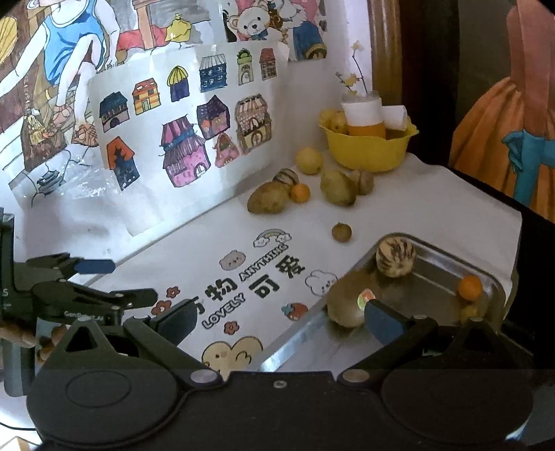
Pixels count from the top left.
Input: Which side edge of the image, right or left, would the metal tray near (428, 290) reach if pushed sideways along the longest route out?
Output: left
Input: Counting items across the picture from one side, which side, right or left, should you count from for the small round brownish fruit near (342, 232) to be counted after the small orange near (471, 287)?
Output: right
